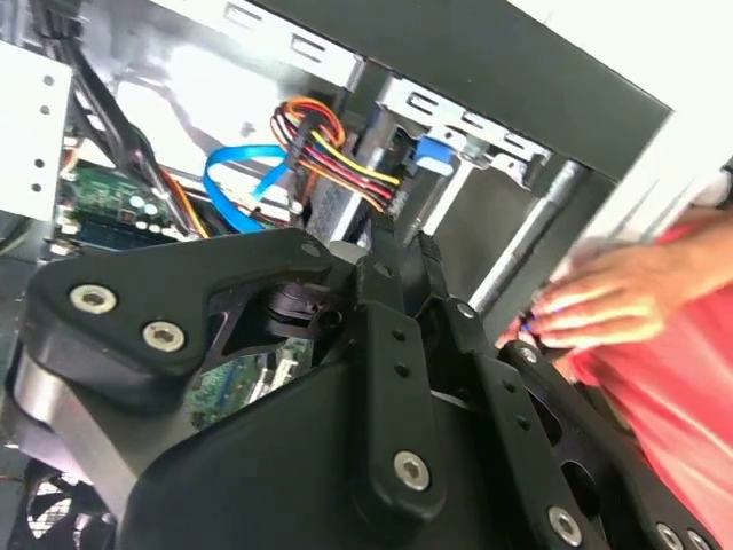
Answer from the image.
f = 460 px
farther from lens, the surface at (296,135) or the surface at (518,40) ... The surface at (296,135).
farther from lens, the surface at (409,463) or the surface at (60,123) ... The surface at (60,123).
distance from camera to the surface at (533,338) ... 47 cm.
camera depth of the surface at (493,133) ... 18 cm.
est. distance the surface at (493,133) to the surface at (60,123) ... 16 cm.
